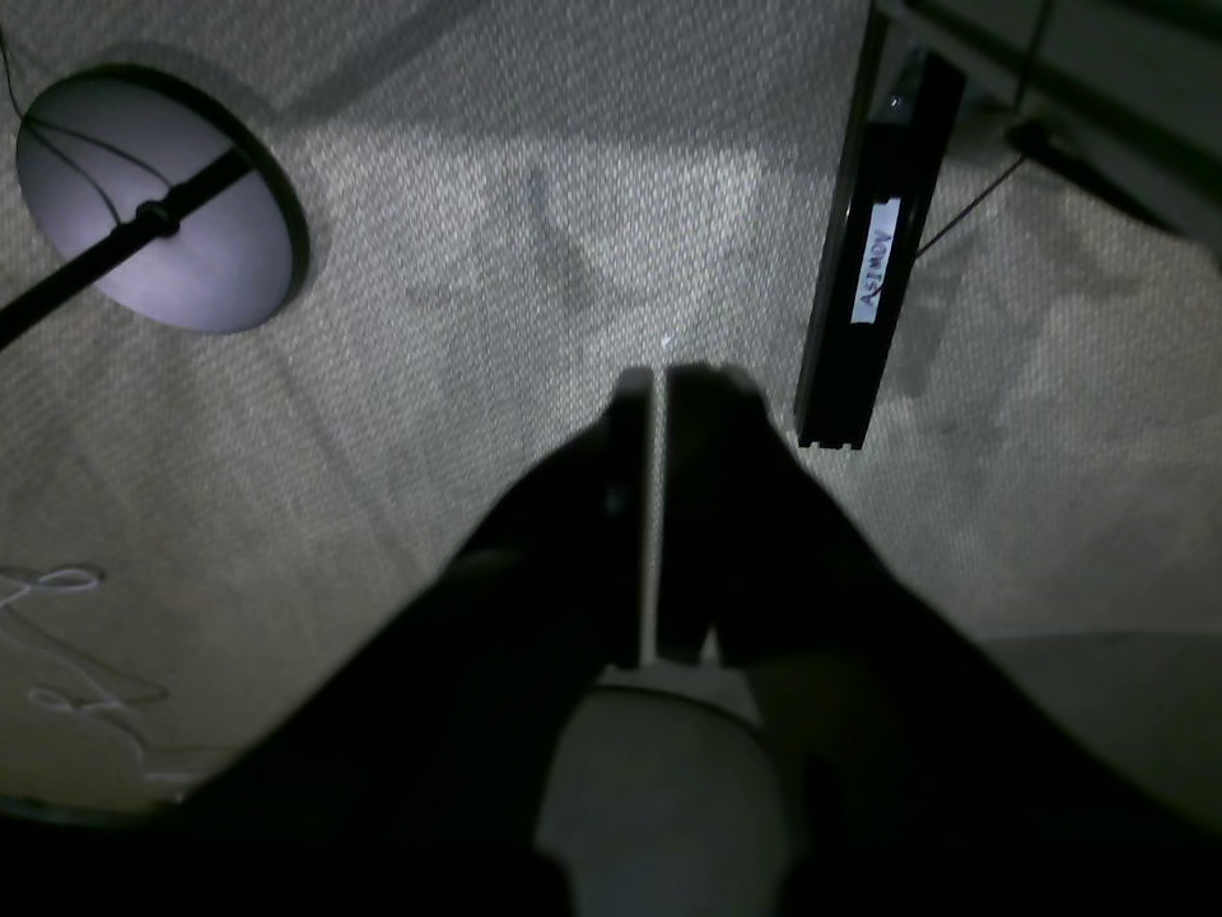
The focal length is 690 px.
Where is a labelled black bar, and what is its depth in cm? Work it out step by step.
Position in the image: (878, 256)
Endpoints: (829, 226), (918, 244)
Size in pixels = sqrt((918 - 829)^2 + (244 - 226)^2) = 91 px
Actual size ≈ 6.7 cm
Distance from the camera = focal length * actual size / size in pixels = 690 * 6.7 / 91 = 50.8 cm
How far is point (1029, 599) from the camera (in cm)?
79.7
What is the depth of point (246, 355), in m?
0.65
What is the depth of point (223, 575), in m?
0.84
